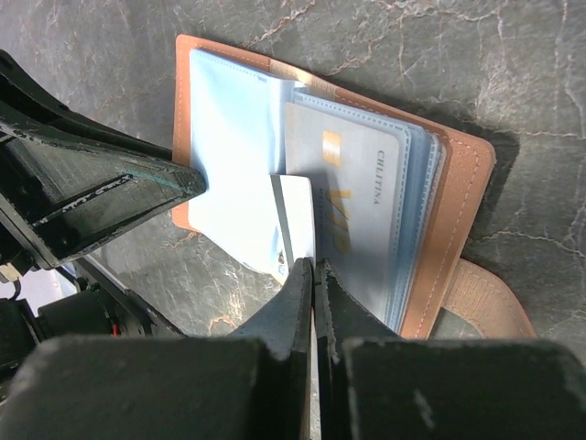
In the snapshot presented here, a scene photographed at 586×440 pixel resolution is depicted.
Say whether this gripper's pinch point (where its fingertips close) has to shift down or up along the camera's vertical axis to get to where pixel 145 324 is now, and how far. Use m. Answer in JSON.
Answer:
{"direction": "down", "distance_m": 0.082}

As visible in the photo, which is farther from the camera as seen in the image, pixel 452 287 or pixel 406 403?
pixel 452 287

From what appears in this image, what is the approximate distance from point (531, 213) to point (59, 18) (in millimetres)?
376

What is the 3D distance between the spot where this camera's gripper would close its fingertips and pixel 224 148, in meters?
0.08

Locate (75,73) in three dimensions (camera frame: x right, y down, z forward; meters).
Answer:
(-0.180, -0.122, 0.340)

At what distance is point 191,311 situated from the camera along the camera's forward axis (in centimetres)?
31.0

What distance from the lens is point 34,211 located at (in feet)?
0.64

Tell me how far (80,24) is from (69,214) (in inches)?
7.05

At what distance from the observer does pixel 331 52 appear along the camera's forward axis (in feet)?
0.47

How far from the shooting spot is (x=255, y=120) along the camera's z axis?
174 millimetres

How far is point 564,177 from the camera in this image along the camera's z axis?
99 millimetres

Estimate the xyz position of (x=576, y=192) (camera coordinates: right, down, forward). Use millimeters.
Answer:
(74, -7, 98)

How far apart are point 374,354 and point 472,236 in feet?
0.34

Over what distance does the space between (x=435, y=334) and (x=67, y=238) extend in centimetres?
18.2

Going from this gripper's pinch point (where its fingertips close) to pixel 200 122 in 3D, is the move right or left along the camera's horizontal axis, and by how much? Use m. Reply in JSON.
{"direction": "left", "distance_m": 0.055}

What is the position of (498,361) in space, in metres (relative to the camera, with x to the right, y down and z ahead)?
(0.017, 0.012, 0.032)

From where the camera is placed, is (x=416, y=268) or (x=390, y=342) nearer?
(x=390, y=342)

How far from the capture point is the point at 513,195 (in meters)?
0.11

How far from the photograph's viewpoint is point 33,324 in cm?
39.7

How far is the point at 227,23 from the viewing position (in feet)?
0.59

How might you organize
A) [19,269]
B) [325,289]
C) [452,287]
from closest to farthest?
[325,289] → [452,287] → [19,269]

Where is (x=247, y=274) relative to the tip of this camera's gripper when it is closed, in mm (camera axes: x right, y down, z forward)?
(-34, 14, 84)

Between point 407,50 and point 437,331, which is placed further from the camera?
point 437,331

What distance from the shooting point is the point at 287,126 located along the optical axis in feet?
0.53

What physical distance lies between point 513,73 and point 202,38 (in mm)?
147

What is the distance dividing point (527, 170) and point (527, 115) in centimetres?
1.5

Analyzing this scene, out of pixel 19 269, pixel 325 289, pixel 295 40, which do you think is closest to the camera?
pixel 325 289
